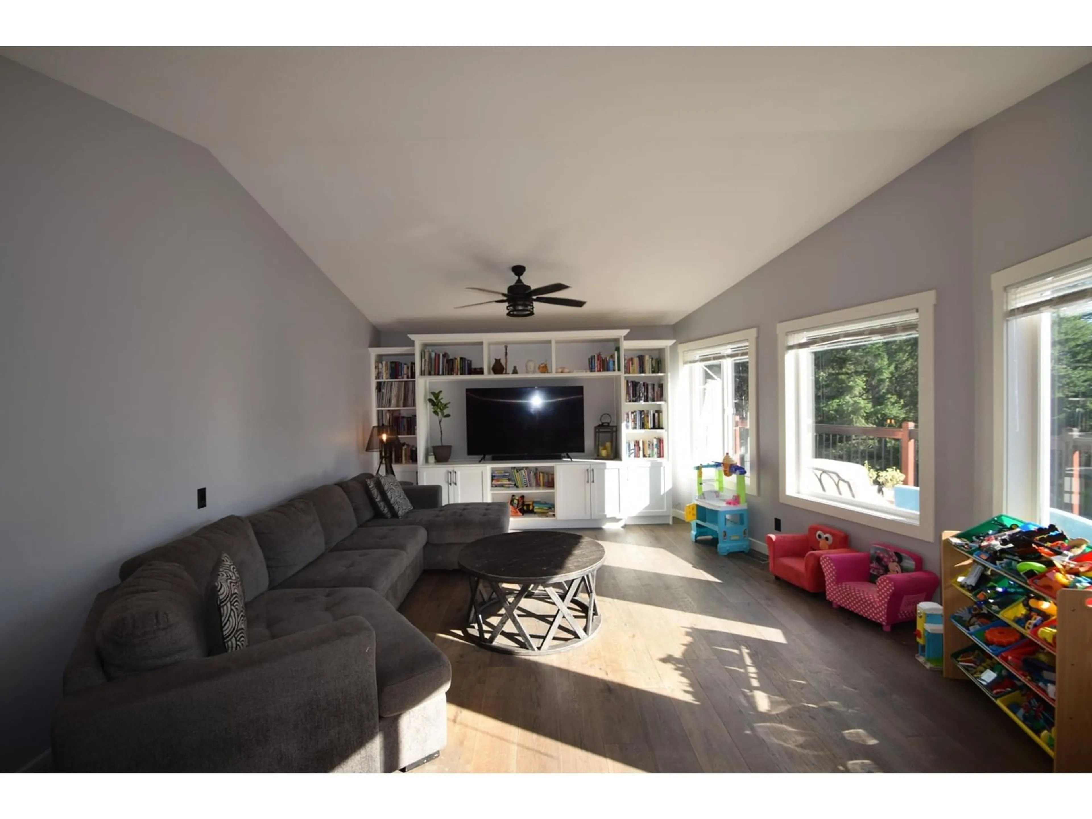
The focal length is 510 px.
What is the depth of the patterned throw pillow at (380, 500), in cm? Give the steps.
Edges: (369, 476), (386, 518)
Real size ~ 38.0 cm
Size in the image = sqrt((386 - 369)**2 + (518 - 476)**2) = 45 px
Distance = focal length * real size / size in the image = 510 * 38.0 / 45 = 430.7 cm
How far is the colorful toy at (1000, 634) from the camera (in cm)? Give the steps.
Edges: (983, 635), (1022, 635)
Real size ~ 15.9 cm
Size in the image = 1022 - 983 = 39 px
Distance = focal length * real size / size in the image = 510 * 15.9 / 39 = 207.9 cm
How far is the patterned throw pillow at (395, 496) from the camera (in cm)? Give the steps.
Edges: (387, 474), (404, 515)
Real size ~ 37.5 cm
Size in the image = sqrt((404 - 387)**2 + (515 - 474)**2) = 44 px
Distance = focal length * real size / size in the image = 510 * 37.5 / 44 = 434.7 cm
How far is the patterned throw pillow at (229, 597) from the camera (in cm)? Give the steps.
Edges: (224, 552), (236, 650)
Real size ~ 35.6 cm
Size in the image = sqrt((236 - 224)**2 + (650 - 552)**2) = 99 px
Distance = focal length * real size / size in the image = 510 * 35.6 / 99 = 183.4 cm
